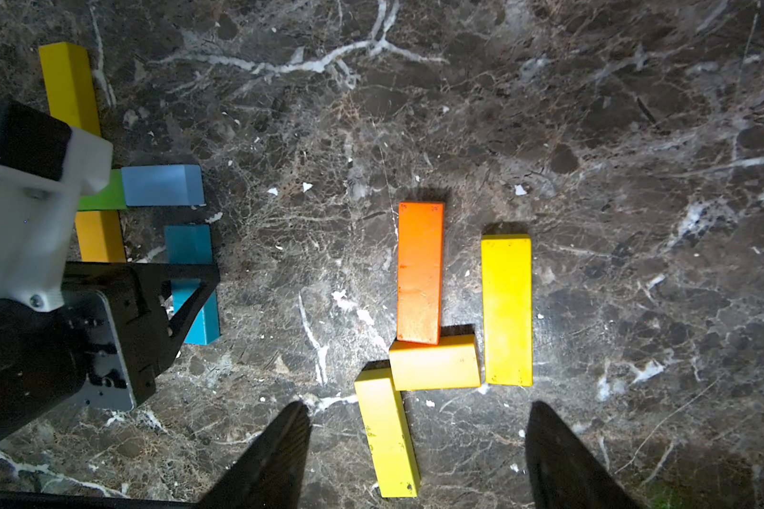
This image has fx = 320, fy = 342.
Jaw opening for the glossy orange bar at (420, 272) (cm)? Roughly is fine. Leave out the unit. 3
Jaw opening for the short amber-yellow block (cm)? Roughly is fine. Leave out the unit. 3
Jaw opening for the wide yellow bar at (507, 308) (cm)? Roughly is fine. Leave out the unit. 3
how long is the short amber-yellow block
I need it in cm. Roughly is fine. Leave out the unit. 6
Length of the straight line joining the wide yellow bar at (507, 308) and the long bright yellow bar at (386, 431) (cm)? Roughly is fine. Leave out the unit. 12
